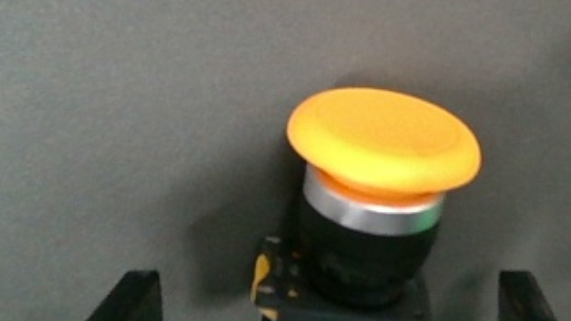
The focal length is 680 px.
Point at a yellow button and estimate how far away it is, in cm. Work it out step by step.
Location: (387, 144)
Edge pixels: (289, 120), (479, 168)
Apparent size = √((479 − 289)² + (168 − 120)²) = 196 px
Actual size ≈ 4.0 cm
Distance from the camera = focal length × actual size / apparent size = 680 × 4.0 / 196 = 13.9 cm
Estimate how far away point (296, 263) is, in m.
0.15
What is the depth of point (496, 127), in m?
0.16
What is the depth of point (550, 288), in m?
0.17
